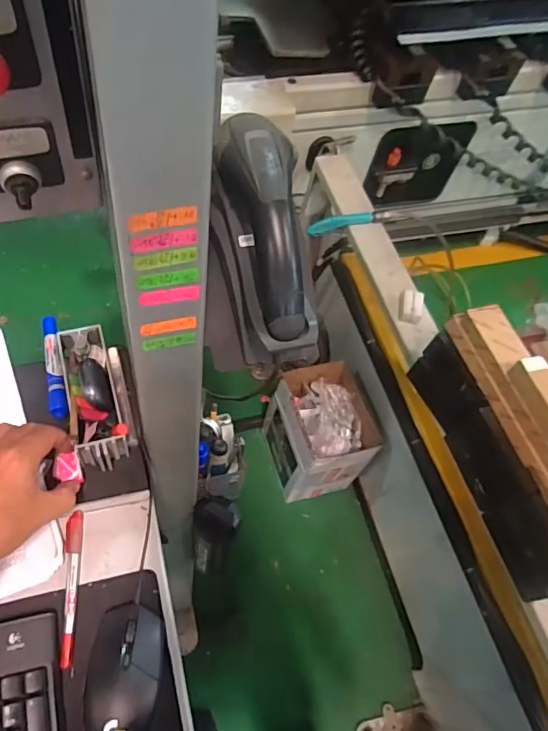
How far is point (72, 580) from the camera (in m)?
0.460
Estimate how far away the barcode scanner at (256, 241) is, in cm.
42.3
